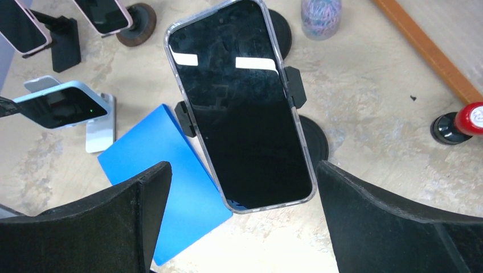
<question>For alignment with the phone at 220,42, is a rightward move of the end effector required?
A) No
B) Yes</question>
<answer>A</answer>
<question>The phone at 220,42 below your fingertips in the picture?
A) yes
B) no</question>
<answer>B</answer>
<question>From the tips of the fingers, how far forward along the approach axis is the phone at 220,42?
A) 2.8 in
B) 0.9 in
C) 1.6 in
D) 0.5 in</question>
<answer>A</answer>
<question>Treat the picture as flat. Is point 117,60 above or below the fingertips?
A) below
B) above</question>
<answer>B</answer>
